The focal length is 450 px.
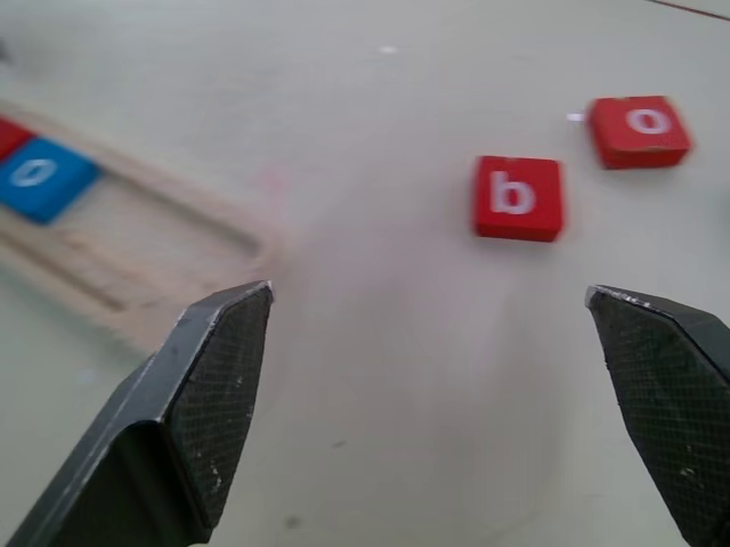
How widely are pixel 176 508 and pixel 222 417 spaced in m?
0.01

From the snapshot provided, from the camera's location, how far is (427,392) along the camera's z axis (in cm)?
13.5

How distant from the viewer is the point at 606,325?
9.6 centimetres

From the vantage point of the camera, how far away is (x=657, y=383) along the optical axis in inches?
2.99

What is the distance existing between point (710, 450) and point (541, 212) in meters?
0.10

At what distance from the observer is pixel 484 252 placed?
0.16m

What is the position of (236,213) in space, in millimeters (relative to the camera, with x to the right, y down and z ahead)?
(-47, -23, 173)

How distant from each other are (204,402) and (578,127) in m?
0.18

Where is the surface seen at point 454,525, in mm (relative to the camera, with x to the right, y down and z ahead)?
(25, 65, 115)

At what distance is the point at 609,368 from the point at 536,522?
0.155 ft

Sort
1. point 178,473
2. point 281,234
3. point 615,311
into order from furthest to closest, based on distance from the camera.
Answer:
1. point 281,234
2. point 615,311
3. point 178,473

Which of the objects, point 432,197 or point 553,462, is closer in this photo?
point 553,462

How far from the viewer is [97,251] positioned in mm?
166

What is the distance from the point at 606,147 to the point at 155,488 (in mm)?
183

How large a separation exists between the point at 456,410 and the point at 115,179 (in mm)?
159

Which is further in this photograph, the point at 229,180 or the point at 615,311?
the point at 229,180

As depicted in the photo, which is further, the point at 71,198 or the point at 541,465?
the point at 71,198

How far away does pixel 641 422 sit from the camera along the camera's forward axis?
3.17 inches

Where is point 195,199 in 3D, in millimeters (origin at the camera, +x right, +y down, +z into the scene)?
(-64, -29, 177)

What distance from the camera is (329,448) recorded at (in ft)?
0.40

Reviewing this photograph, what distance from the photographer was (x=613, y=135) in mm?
172

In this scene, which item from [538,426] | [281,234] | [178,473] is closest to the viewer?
[178,473]

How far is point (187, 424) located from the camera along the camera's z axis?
0.06 metres
